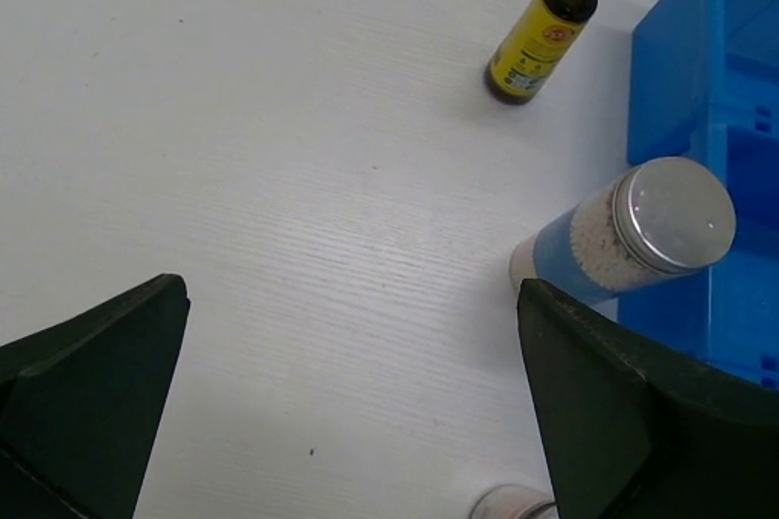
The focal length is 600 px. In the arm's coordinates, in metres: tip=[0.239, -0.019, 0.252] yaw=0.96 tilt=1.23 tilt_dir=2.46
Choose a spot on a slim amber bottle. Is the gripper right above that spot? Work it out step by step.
Slim amber bottle: at (559, 11)
Spot straight below the gripper: (291, 374)
Gap right in the image: about 0.145 m
Gap up in the image: about 0.208 m
Image right, in the arm's axes = (cos(yaw), sin(yaw)) = (cos(0.96), sin(0.96)) = (0.574, 0.819)
Image up, in the arm's axes = (-sin(yaw), cos(yaw)) = (-0.819, 0.574)
Move = gap right * image right + gap up * image up = 0.145 * (0.574, 0.819) + 0.208 * (-0.819, 0.574) = (-0.087, 0.238) m
Goal = tip + move = (0.239, -0.019) + (-0.087, 0.238) = (0.152, 0.219) m
Distance to move = sqrt((-0.087)^2 + 0.238^2) = 0.253 m
Lined up (within 0.02 m)? 0.253 >= 0.02, so no
